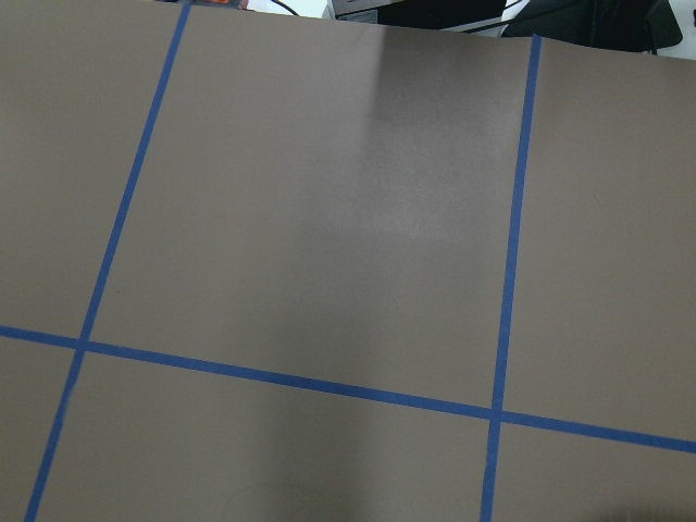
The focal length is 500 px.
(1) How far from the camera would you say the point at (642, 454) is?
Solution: 44.2 cm
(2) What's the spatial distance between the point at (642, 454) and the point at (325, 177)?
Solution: 39.1 cm
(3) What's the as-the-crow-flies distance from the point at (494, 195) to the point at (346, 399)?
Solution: 25.0 cm
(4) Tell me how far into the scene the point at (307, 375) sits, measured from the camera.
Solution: 47.4 cm
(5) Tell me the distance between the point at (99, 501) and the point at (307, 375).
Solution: 21.8 cm
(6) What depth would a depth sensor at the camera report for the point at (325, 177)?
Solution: 52.2 cm
